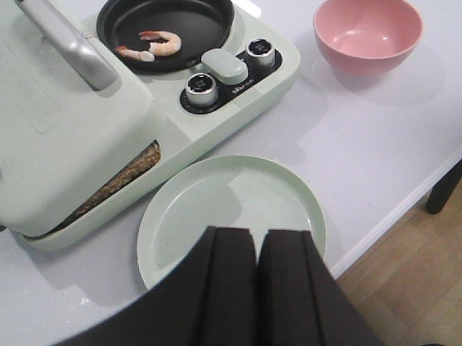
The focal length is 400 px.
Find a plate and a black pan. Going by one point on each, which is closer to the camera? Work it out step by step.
Plate: pixel (253, 193), depth ≈ 43.2 cm
Black pan: pixel (198, 15), depth ≈ 52.7 cm
Compare the depths: 43.2 < 52.7
Answer: plate
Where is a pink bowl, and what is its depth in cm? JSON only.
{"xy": [367, 29], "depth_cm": 54.4}
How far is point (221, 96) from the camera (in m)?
0.43
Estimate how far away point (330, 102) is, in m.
0.51
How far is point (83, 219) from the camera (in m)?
0.37
